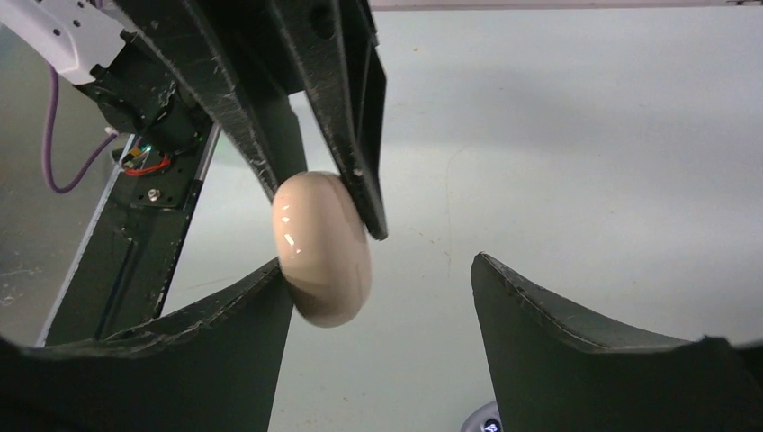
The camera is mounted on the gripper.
- Lateral offset, tool tip to the cream-white earbud? I need it in cm.
= left: 2
